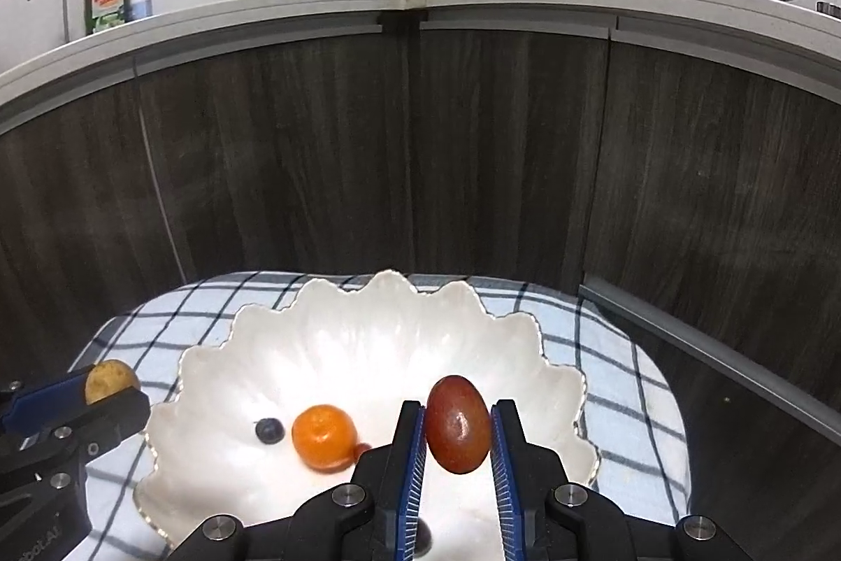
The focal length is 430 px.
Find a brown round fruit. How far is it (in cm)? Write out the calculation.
Position in the image: (456, 415)
Opposite edges: (449, 375), (465, 473)
Size in pixels = √((465 − 449)² + (473 − 375)²) = 99 px
Physical size ≈ 2.8 cm
Distance = focal length × physical size ÷ size in pixels = 430 × 2.8 ÷ 99 = 12.2 cm
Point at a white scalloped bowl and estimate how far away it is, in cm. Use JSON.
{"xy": [367, 350], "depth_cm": 35.0}
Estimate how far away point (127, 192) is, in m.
0.45
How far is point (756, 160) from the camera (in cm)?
34.0
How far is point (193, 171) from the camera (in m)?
0.52
